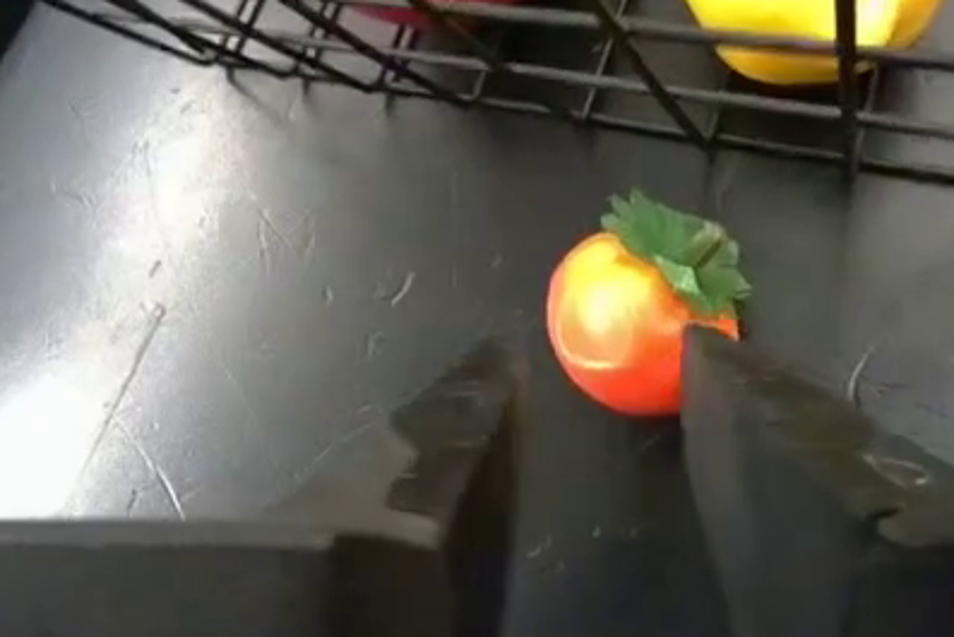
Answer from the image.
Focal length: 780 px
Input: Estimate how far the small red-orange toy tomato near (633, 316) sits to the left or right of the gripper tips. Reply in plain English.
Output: Roughly 5 mm right for the small red-orange toy tomato near (633, 316).
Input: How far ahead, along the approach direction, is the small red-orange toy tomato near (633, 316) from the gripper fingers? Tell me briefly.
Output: Roughly 13 mm.
